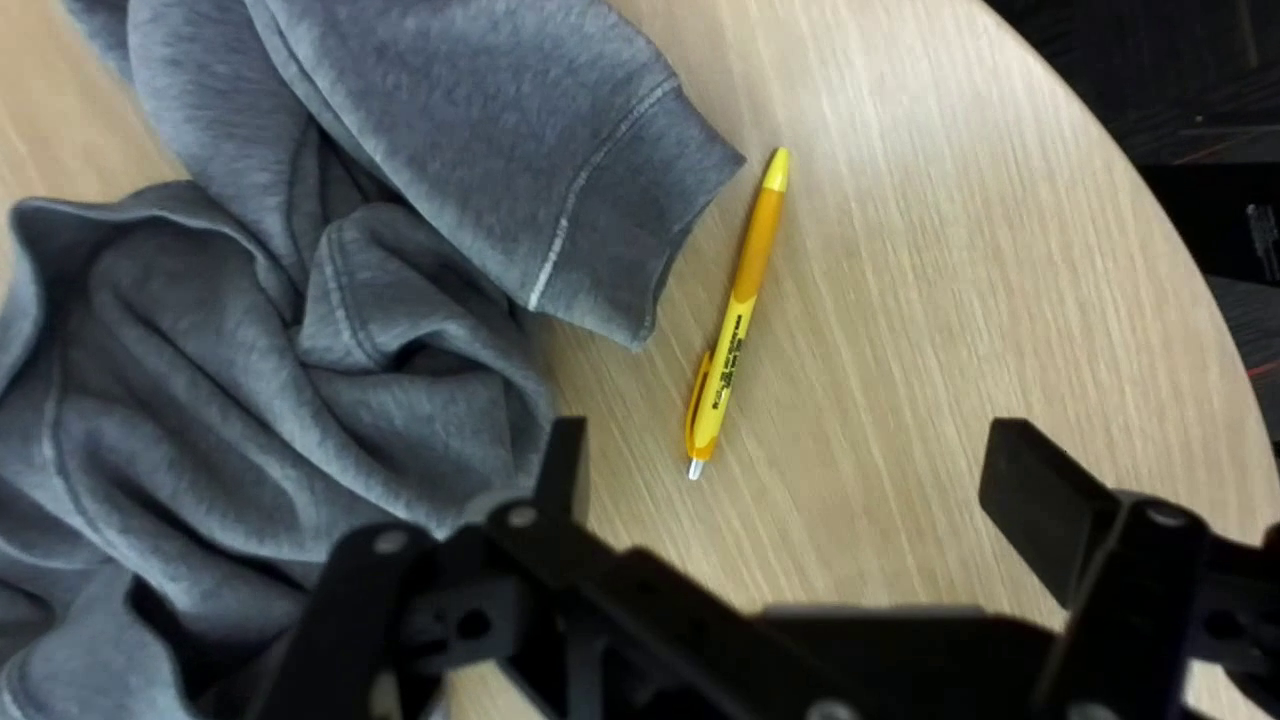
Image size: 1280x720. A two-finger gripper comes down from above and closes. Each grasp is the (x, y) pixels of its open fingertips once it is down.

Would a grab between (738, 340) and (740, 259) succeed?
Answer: No

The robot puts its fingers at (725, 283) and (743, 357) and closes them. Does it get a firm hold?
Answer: No

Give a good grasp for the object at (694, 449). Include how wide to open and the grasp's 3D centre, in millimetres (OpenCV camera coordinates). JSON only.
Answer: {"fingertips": [[697, 310], [771, 331]], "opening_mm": 32, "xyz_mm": [36, -17, 297]}

